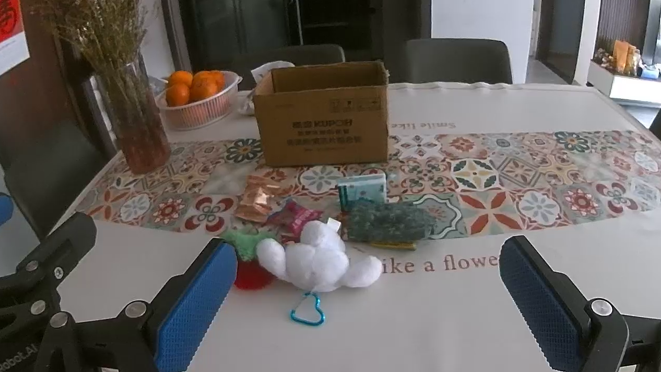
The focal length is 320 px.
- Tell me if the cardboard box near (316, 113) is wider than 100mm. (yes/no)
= Yes
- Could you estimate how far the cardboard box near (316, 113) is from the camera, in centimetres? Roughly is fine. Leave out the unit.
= 54
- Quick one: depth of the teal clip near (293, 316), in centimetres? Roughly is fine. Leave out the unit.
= 34
